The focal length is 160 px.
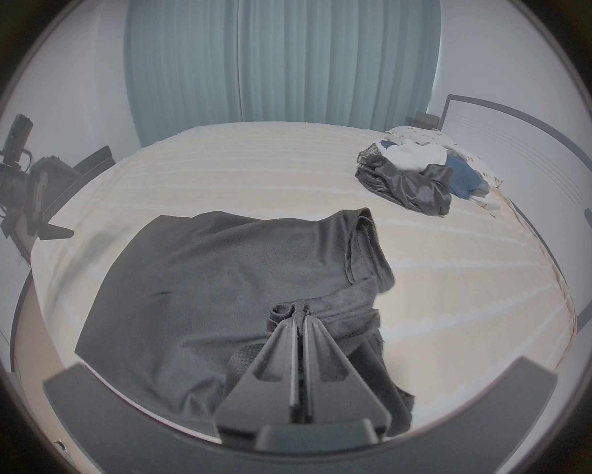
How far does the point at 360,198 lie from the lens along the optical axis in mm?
264

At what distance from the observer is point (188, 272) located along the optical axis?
5.10 inches

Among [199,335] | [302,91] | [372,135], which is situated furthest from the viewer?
[302,91]

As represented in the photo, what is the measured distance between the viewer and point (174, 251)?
14.5 cm

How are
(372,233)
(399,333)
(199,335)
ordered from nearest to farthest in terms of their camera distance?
(199,335)
(399,333)
(372,233)

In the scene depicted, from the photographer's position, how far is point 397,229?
21.2 cm

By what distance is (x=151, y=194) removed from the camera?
0.891 ft

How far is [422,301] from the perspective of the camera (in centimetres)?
13.5

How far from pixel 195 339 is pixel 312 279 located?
104 millimetres

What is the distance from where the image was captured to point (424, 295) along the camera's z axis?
0.140m

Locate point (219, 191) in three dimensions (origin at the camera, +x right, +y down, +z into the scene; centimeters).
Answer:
(-13.8, -8.5, 27.0)

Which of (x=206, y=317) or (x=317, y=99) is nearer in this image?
(x=206, y=317)

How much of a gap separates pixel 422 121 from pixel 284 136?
1267 millimetres

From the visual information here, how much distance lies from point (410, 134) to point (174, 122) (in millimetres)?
2220

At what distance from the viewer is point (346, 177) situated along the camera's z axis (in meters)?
0.321

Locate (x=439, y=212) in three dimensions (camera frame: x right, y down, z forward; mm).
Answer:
(272, -47, 238)

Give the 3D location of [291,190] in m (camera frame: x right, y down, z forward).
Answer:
(-0.007, -0.082, 0.272)

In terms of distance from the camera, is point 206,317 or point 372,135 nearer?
point 206,317

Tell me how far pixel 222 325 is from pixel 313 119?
159.3 centimetres

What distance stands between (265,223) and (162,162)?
0.554 meters

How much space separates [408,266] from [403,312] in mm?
61

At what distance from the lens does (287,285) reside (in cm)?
13.0

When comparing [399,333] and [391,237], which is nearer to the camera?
[399,333]
